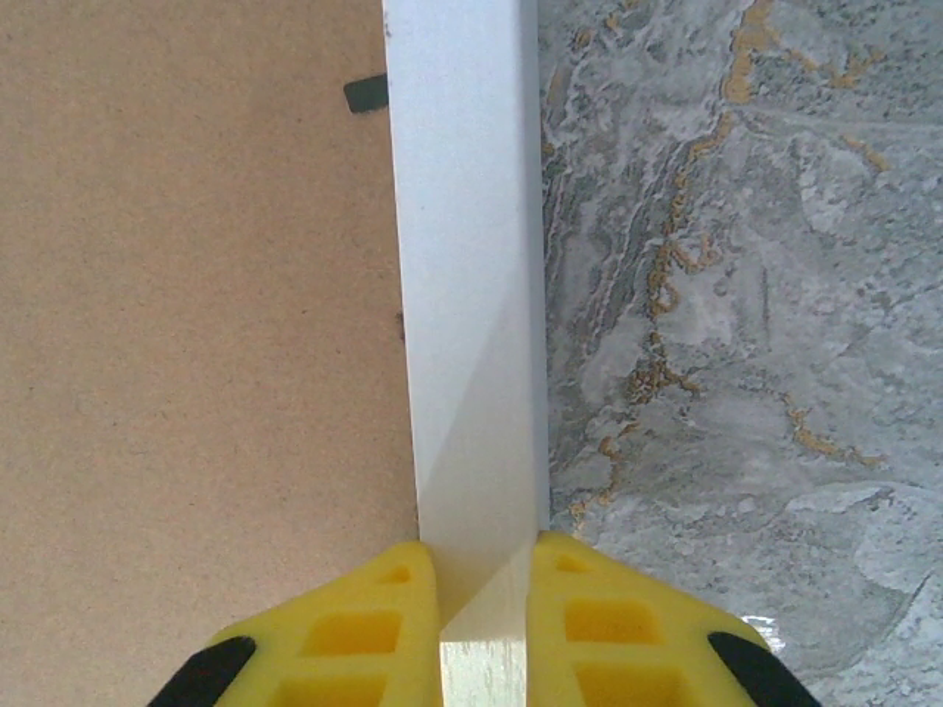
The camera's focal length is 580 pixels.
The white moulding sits 78 millimeters from the gripper's fingertips.
